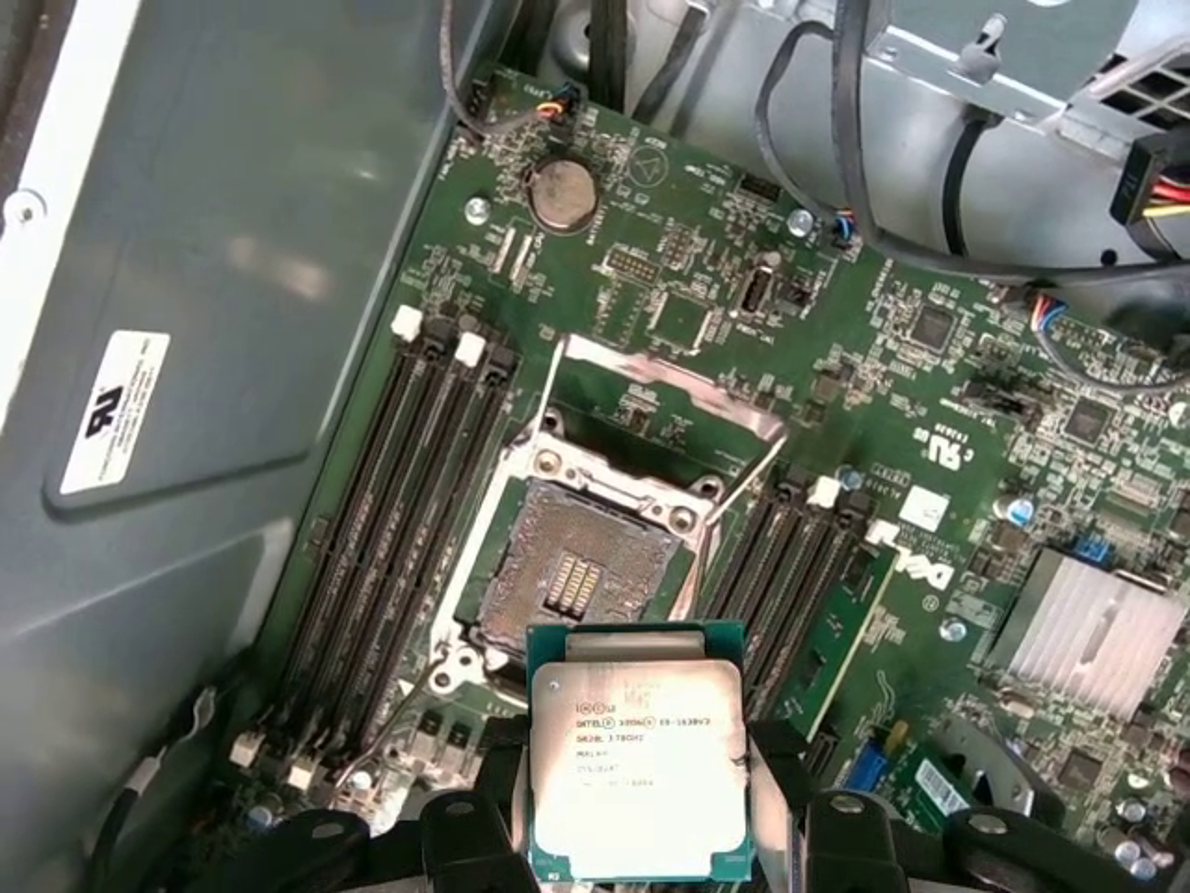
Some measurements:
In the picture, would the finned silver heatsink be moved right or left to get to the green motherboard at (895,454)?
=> left
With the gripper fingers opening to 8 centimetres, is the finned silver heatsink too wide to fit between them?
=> no
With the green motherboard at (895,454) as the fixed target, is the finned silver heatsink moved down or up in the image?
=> up
